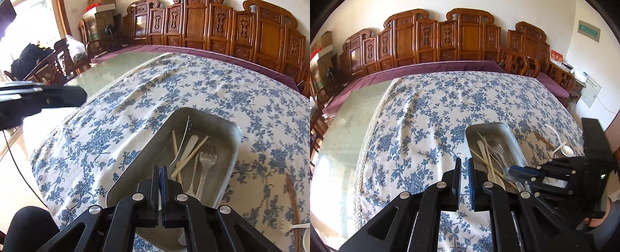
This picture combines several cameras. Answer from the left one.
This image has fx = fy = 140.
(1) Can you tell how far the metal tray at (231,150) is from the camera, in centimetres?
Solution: 21.3cm
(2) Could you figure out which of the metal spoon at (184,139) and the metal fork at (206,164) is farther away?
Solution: The metal spoon
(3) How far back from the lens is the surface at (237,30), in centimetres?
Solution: 80.7cm
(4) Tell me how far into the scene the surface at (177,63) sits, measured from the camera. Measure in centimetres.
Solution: 54.3cm
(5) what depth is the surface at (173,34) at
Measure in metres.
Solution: 1.211m
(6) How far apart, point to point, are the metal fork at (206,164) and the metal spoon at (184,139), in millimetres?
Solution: 69mm
